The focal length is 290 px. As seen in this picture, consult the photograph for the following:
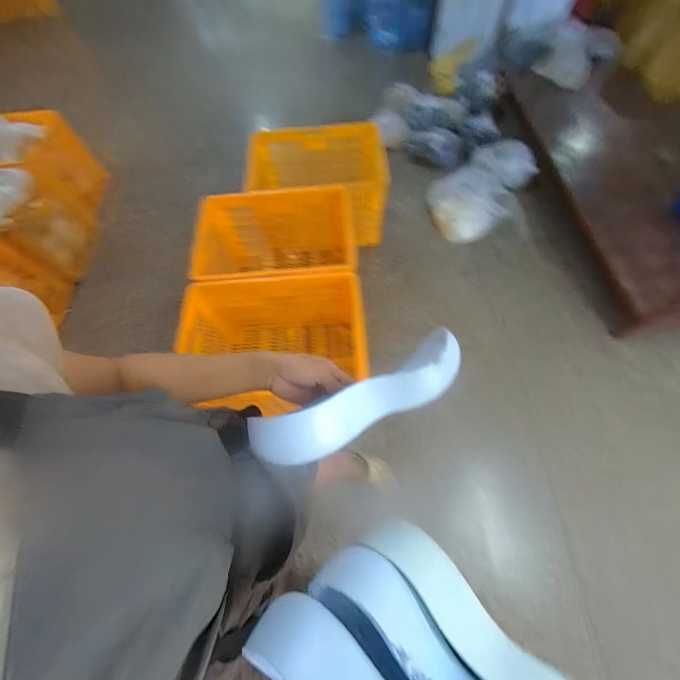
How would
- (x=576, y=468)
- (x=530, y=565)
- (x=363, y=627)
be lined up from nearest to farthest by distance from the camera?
(x=363, y=627), (x=530, y=565), (x=576, y=468)

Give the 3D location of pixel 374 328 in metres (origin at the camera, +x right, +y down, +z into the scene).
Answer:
(0.175, -0.057, 1.471)

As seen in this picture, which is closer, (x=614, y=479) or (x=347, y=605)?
(x=347, y=605)

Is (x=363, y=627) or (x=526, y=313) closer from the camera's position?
(x=363, y=627)

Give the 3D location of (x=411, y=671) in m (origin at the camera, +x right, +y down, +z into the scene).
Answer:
(0.051, 0.240, 0.210)

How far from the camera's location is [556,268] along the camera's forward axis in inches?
61.94

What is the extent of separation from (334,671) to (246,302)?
1210mm

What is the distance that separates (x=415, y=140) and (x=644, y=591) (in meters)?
2.983

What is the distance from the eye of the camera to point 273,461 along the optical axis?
0.298 meters

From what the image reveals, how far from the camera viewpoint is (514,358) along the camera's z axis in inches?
56.56

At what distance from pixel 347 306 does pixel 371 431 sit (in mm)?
563

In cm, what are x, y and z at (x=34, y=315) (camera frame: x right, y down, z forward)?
(-25.4, -2.0, 24.0)

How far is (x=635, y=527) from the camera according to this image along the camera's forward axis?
122.3 cm

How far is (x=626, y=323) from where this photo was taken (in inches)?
56.93

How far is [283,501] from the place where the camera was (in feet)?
1.359

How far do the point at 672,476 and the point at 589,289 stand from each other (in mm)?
889

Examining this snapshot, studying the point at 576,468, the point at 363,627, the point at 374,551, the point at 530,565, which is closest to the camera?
the point at 363,627

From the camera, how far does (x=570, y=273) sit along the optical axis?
5.082 ft

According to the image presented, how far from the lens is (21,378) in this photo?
0.196 meters

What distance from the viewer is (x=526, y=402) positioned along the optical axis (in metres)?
1.367

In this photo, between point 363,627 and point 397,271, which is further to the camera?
point 397,271

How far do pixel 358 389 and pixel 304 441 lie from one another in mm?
78

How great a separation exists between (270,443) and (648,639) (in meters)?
1.712
